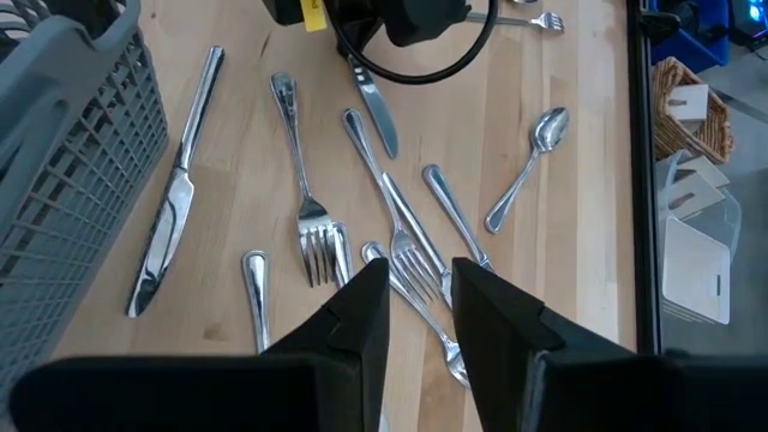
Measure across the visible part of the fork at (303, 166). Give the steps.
Actual span ≈ 18.6 cm
Endpoints: (287, 73), (325, 282)
Apparent span = √((325 − 287)² + (282 − 73)²) = 212 px
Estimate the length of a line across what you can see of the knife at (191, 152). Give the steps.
Actual span ≈ 21.6 cm
Endpoints: (140, 313), (224, 53)
Apparent span = √((224 − 140)² + (313 − 53)²) = 273 px
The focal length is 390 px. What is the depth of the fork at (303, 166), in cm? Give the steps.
Distance from the camera = focal length × actual span ÷ apparent span = 390 × 18.6 ÷ 212 = 34.2 cm
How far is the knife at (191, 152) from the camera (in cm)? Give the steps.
Distance from the camera = focal length × actual span ÷ apparent span = 390 × 21.6 ÷ 273 = 30.9 cm
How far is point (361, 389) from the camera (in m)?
0.061
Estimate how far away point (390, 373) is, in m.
0.339
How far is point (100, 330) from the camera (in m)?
0.264
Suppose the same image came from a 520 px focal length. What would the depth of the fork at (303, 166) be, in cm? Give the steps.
Distance from the camera = focal length × actual span ÷ apparent span = 520 × 18.6 ÷ 212 = 45.6 cm
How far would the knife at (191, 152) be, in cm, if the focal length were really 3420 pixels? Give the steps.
Distance from the camera = focal length × actual span ÷ apparent span = 3420 × 21.6 ÷ 273 = 270.6 cm
